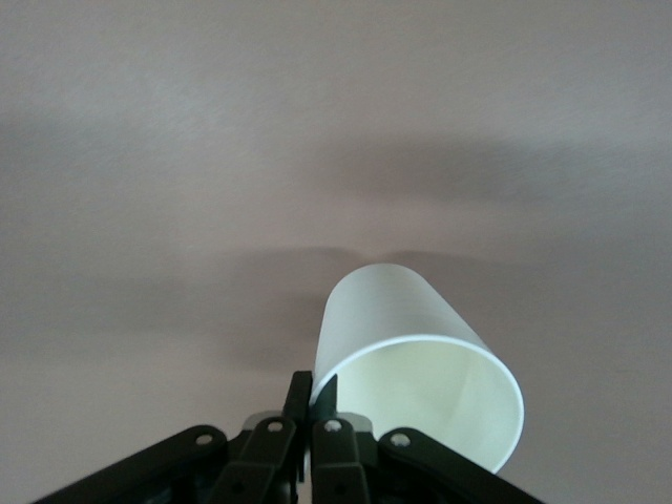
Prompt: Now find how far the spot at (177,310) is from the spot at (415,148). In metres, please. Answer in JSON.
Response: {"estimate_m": 0.170}

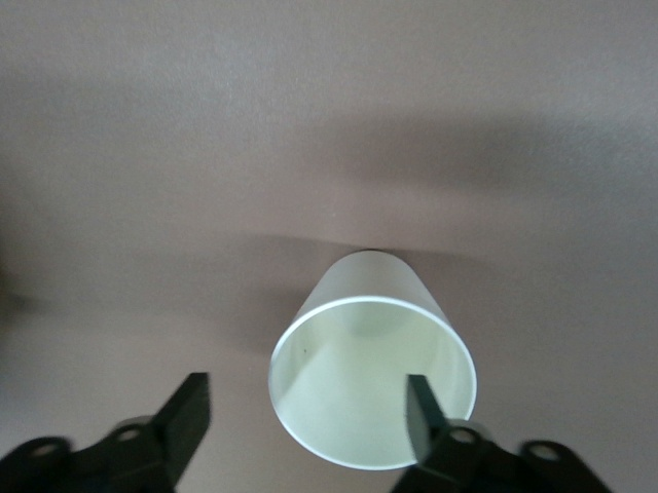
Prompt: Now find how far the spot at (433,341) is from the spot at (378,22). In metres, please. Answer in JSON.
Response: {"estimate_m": 0.153}

